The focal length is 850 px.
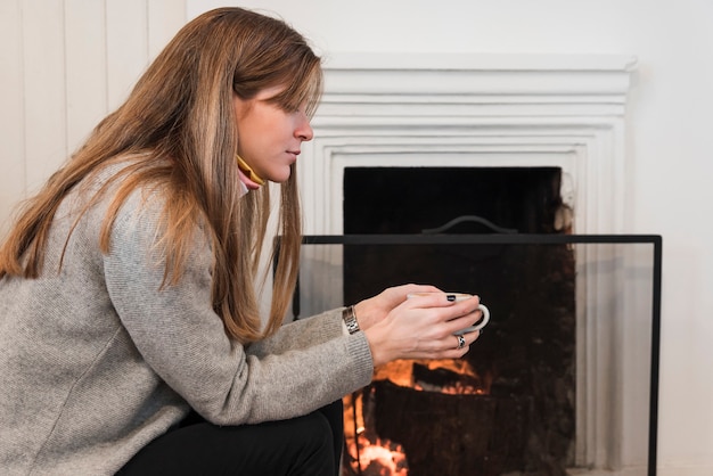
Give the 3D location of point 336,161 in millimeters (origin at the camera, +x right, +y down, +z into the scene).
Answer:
(-46, -177, 1962)

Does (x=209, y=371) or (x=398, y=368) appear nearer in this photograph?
(x=209, y=371)

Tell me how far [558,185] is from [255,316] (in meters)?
1.03

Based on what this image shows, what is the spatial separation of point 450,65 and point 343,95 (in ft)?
0.81

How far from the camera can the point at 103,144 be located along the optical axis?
113 centimetres

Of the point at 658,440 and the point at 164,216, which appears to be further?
the point at 658,440

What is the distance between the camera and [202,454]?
1089mm

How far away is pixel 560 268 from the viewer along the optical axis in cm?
185

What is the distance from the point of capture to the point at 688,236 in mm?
1994

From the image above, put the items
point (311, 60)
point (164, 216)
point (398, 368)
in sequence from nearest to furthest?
point (164, 216)
point (311, 60)
point (398, 368)

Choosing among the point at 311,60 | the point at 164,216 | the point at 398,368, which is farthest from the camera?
the point at 398,368

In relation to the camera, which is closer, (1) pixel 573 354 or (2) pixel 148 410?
(2) pixel 148 410

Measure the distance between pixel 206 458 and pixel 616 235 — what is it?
1.12 meters

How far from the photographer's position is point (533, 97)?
1931mm

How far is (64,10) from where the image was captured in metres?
1.90

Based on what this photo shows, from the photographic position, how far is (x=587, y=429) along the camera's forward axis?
1928mm

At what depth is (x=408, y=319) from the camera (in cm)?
118

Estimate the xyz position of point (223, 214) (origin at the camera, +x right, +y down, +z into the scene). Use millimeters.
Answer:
(-173, -30, 1109)

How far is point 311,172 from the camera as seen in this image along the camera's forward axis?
193 centimetres

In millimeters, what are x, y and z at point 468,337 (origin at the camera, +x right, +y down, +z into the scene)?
(165, 147, 1251)

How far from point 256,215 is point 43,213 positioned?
0.42 meters

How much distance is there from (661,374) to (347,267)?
807 mm

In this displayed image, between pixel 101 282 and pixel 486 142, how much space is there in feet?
3.75
